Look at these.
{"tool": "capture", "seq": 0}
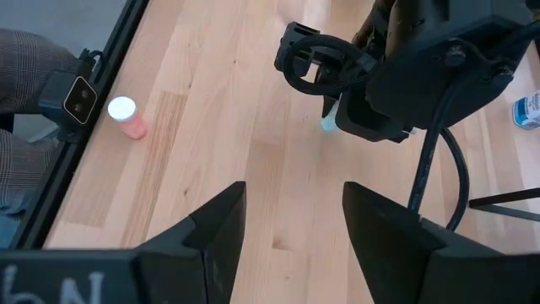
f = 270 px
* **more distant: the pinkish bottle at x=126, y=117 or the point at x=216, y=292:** pinkish bottle at x=126, y=117
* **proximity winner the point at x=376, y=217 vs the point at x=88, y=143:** point at x=376, y=217
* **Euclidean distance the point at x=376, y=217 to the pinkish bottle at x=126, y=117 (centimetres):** 27.4
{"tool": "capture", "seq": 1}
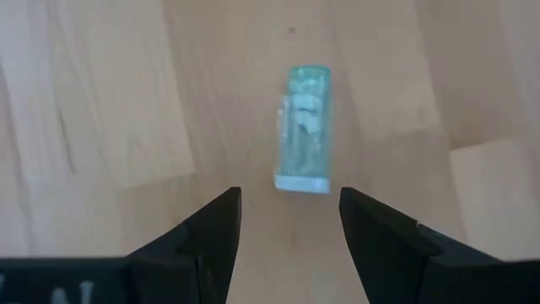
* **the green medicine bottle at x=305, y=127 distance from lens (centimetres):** 14.3
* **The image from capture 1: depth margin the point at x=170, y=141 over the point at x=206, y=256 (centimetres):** 9.1
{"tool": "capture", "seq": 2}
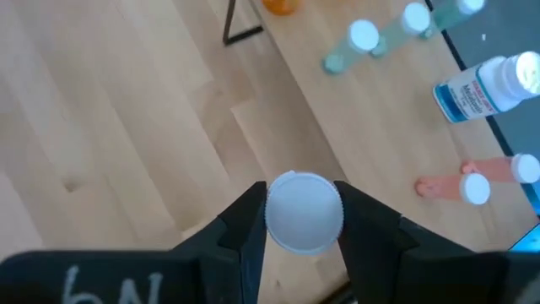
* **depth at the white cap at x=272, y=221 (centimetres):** 9.3
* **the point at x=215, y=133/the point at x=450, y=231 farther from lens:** point at x=215, y=133
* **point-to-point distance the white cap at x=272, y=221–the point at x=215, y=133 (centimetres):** 31.5
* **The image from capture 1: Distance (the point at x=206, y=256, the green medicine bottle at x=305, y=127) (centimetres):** 9.4
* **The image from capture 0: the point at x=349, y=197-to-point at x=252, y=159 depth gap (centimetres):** 25.2
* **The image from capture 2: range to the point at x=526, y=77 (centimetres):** 23.8
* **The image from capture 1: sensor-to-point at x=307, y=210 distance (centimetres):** 15.3
